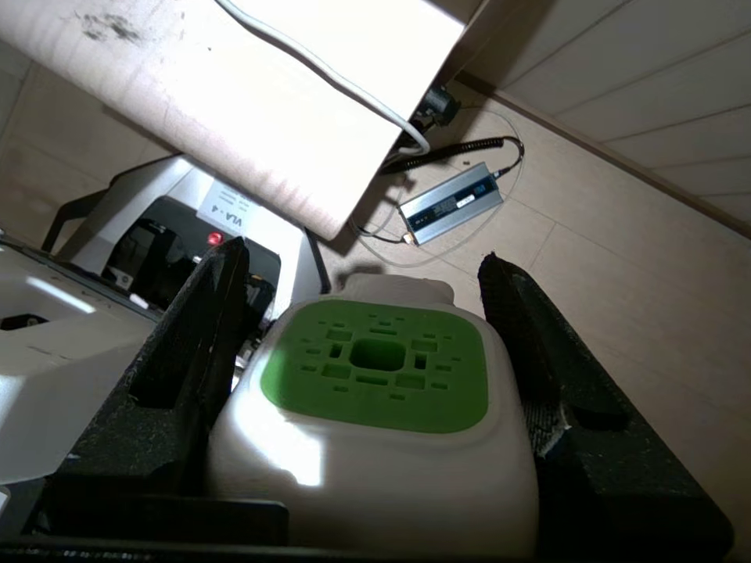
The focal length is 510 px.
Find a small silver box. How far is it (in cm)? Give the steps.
Location: (450, 202)
Endpoints: (407, 226), (494, 181)
Size in pixels = √((494 - 407)² + (226 - 181)²) = 98 px
True size ≈ 21.3 cm
Distance from the camera = focal length × true size / size in pixels = 510 × 21.3 / 98 = 110.8 cm
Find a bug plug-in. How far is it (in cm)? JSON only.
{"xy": [376, 414], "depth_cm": 8.3}
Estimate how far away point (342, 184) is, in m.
0.427
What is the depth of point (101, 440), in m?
0.078
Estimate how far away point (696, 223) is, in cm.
109.9
